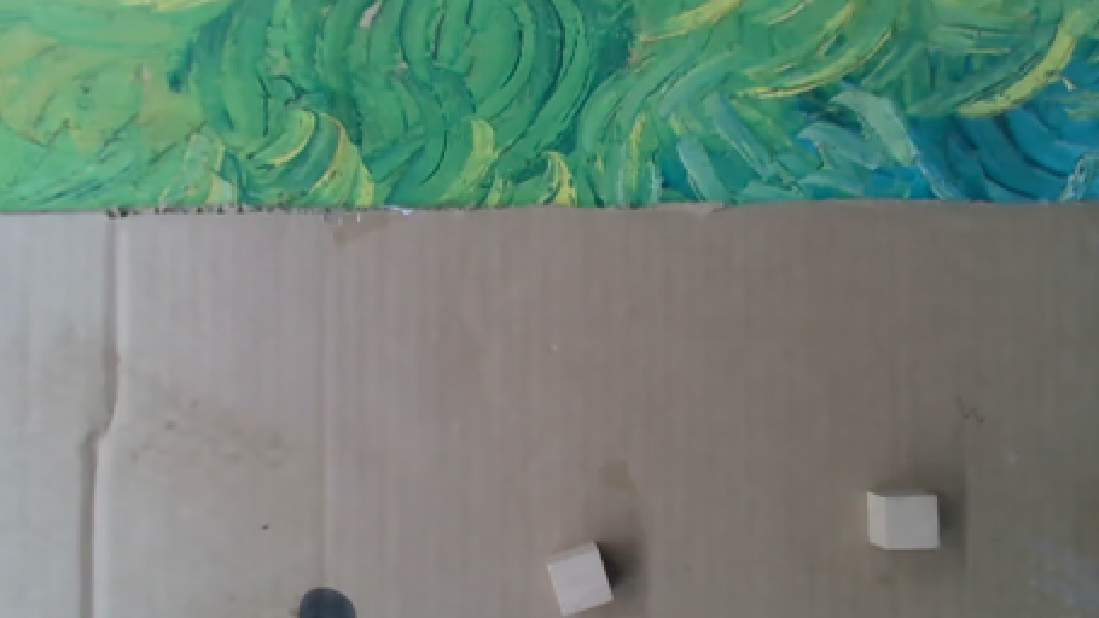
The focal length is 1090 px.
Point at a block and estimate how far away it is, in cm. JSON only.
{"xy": [578, 573], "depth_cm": 39.8}
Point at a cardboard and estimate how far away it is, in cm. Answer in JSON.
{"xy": [390, 399], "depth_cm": 41.6}
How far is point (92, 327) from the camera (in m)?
0.415
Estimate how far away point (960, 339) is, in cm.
42.1
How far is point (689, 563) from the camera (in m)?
0.418
